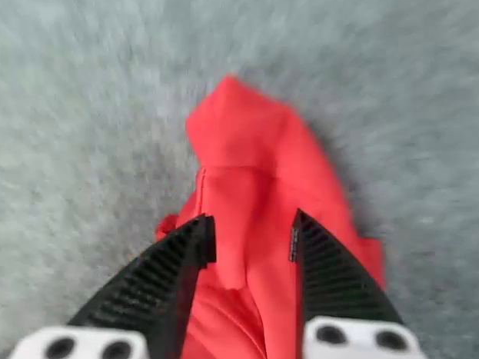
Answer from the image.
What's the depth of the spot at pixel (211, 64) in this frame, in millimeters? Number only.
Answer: 209
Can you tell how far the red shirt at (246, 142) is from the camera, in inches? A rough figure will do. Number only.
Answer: 7
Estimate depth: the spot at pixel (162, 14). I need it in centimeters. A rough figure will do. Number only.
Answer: 21
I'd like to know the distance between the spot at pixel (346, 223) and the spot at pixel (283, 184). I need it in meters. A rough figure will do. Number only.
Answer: 0.04
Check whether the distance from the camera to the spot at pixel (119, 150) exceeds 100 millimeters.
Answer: yes
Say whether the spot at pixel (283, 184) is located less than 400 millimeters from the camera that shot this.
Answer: yes
